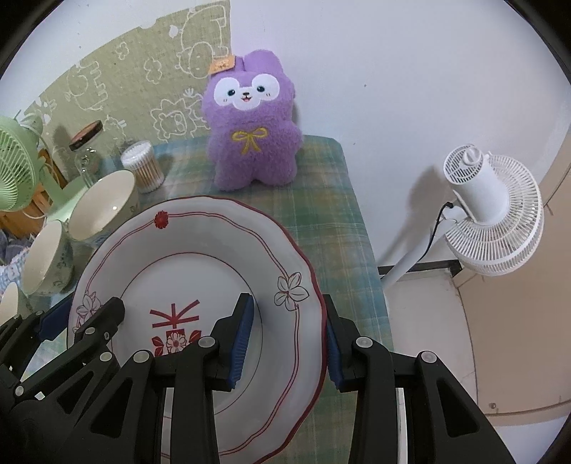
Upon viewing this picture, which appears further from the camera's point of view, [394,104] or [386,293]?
[386,293]

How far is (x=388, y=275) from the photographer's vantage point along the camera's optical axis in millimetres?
622

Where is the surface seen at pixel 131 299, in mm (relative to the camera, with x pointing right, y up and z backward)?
(-112, -41, -131)

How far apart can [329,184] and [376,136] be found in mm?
207

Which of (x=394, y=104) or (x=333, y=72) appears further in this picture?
(x=394, y=104)

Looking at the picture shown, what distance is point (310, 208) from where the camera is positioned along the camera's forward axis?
0.929 ft

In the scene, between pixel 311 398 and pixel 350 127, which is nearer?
pixel 311 398

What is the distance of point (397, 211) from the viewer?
59.5 centimetres

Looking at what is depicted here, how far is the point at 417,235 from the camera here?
0.713 metres

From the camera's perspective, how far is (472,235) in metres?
0.338

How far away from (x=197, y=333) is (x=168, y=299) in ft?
0.106

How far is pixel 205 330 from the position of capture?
122 millimetres

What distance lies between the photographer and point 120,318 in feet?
0.391

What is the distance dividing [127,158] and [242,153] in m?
0.188

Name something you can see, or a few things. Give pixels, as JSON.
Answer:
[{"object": "white fan", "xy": [489, 211]}]

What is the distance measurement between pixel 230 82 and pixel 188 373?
31.9 cm

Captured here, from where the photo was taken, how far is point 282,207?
284 mm

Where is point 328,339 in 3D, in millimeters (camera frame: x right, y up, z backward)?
(19, -41, -87)
